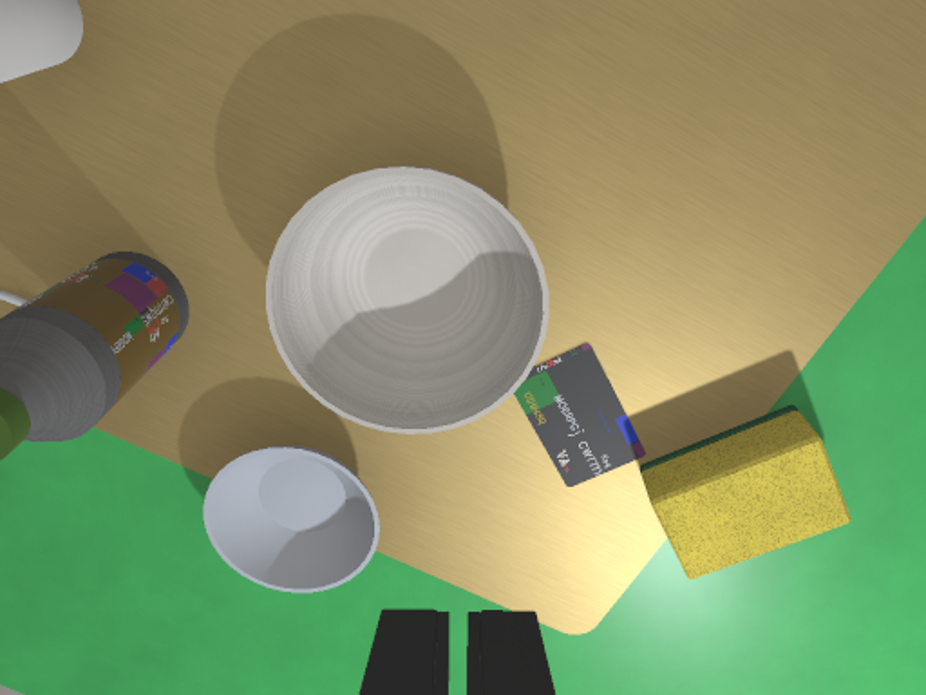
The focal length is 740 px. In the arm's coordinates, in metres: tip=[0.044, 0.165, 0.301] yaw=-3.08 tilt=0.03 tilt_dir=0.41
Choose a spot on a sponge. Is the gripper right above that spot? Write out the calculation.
Sponge: pixel (746, 493)
Where the gripper would land: (479, 214)
Error right in the image ≈ 0.155 m
Error up in the image ≈ -0.153 m
Image right, in the arm's axes = (cos(yaw), sin(yaw)) = (cos(-3.08), sin(-3.08)) = (-0.998, -0.062)
Image up, in the arm's axes = (-sin(yaw), cos(yaw)) = (0.062, -0.998)
Move = error right × image right + error up × image up = 0.155 × (-0.998, -0.062) + (-0.153) × (0.062, -0.998) = (-0.164, 0.143) m
Target = tip + move = (0.044, 0.165) + (-0.164, 0.143) = (-0.120, 0.308) m
Distance to move = √((-0.164)² + 0.143²) = 0.218 m
Lined up (within 0.02 m)? 0.218 ≥ 0.02, so no
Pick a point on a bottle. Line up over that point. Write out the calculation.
Bottle: pixel (85, 346)
Where the gripper would land: (479, 214)
Error right in the image ≈ -0.173 m
Error up in the image ≈ -0.042 m
Image right, in the arm's axes = (cos(yaw), sin(yaw)) = (cos(-3.08), sin(-3.08)) = (-0.998, -0.062)
Image up, in the arm's axes = (-sin(yaw), cos(yaw)) = (0.062, -0.998)
Move = error right × image right + error up × image up = -0.173 × (-0.998, -0.062) + (-0.042) × (0.062, -0.998) = (0.170, 0.053) m
Target = tip + move = (0.044, 0.165) + (0.170, 0.053) = (0.214, 0.218) m
Distance to move = √(0.170² + 0.053²) = 0.178 m
Lined up already (within 0.02 m)? 0.178 ≥ 0.02, so no
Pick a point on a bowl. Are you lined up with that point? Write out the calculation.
Bowl: pixel (407, 299)
Where the gripper would land: (479, 214)
Error right in the image ≈ -0.039 m
Error up in the image ≈ -0.053 m
Image right, in the arm's axes = (cos(yaw), sin(yaw)) = (cos(-3.08), sin(-3.08)) = (-0.998, -0.062)
Image up, in the arm's axes = (-sin(yaw), cos(yaw)) = (0.062, -0.998)
Move = error right × image right + error up × image up = -0.039 × (-0.998, -0.062) + (-0.053) × (0.062, -0.998) = (0.036, 0.055) m
Target = tip + move = (0.044, 0.165) + (0.036, 0.055) = (0.080, 0.220) m
Distance to move = √(0.036² + 0.055²) = 0.066 m
Lined up (within 0.02 m)? 0.066 ≥ 0.02, so no
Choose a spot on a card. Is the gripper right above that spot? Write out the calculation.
Card: pixel (577, 417)
Where the gripper would land: (479, 214)
Error right in the image ≈ 0.062 m
Error up in the image ≈ -0.128 m
Image right, in the arm's axes = (cos(yaw), sin(yaw)) = (cos(-3.08), sin(-3.08)) = (-0.998, -0.062)
Image up, in the arm's axes = (-sin(yaw), cos(yaw)) = (0.062, -0.998)
Move = error right × image right + error up × image up = 0.062 × (-0.998, -0.062) + (-0.128) × (0.062, -0.998) = (-0.070, 0.124) m
Target = tip + move = (0.044, 0.165) + (-0.070, 0.124) = (-0.026, 0.289) m
Distance to move = √((-0.070)² + 0.124²) = 0.142 m
Lined up (within 0.02 m)? 0.142 ≥ 0.02, so no
